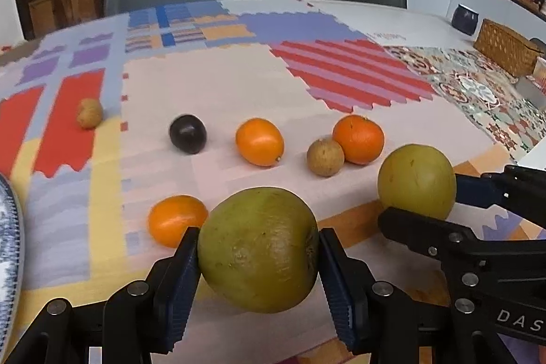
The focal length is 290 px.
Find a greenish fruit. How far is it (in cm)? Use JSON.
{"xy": [258, 241], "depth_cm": 9.0}
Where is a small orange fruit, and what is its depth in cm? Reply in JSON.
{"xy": [170, 218], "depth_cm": 14.5}
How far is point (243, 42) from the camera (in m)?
0.37
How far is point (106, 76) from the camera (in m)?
0.30
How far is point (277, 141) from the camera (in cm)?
19.8
